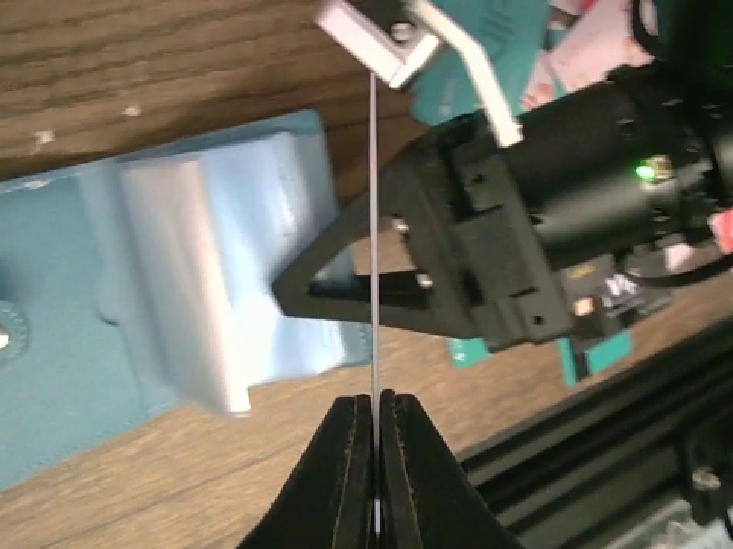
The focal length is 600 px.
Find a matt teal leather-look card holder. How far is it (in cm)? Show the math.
Location: (47, 350)
Endpoints: (88, 164), (147, 421)
Apparent span = sqrt((147 - 88)^2 + (421 - 164)^2) = 264 px
Actual span ≈ 10.3 cm
Distance from the camera = focal length * actual span / apparent span = 600 * 10.3 / 264 = 23.4 cm
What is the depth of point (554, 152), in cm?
18.5
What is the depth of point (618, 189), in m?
0.179
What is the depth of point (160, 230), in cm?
21.9
